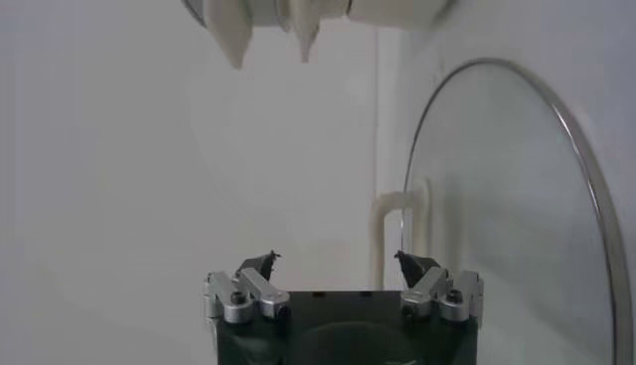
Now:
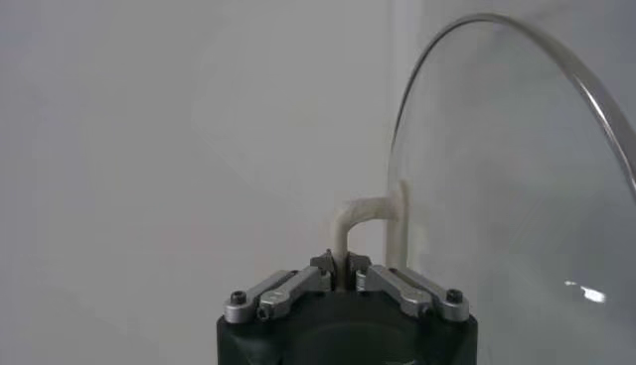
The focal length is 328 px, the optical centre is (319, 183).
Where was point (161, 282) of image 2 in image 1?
[154, 300]
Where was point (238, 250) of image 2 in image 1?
[227, 272]
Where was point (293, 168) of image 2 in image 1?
[281, 198]
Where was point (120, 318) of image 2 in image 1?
[113, 335]
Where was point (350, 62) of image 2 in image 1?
[334, 106]
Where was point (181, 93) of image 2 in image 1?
[183, 129]
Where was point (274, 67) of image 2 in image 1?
[267, 109]
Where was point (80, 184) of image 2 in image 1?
[87, 208]
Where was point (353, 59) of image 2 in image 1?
[337, 103]
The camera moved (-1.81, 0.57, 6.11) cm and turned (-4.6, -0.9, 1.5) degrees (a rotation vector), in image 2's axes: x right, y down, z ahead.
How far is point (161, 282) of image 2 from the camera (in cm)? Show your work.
In image 1: (154, 300)
Lens distortion: small
Without the rotation = (154, 300) rotated by (4.6, 0.9, -1.5) degrees = (167, 274)
Parallax in y = 274 - 282 = -8 px, too small to triangulate
Estimated depth ≈ 56.9 cm
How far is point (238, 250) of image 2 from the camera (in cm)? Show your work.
In image 1: (227, 272)
Lens distortion: small
Without the rotation = (227, 272) rotated by (4.6, 0.9, -1.5) degrees = (236, 246)
Parallax in y = 246 - 250 = -4 px, too small to triangulate
Estimated depth ≈ 57.4 cm
